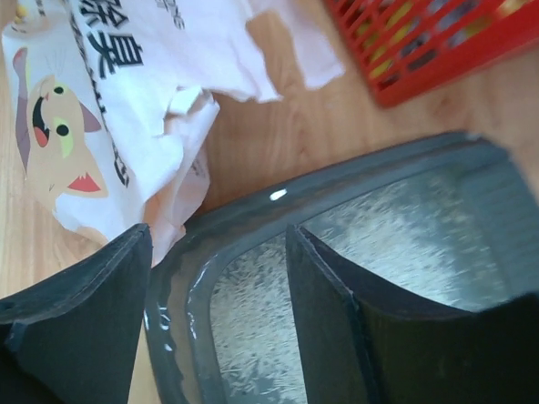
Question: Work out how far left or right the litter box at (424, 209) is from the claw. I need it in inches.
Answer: right by 8.4 in

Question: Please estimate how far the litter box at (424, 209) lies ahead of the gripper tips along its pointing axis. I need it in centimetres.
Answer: ~15.4 cm

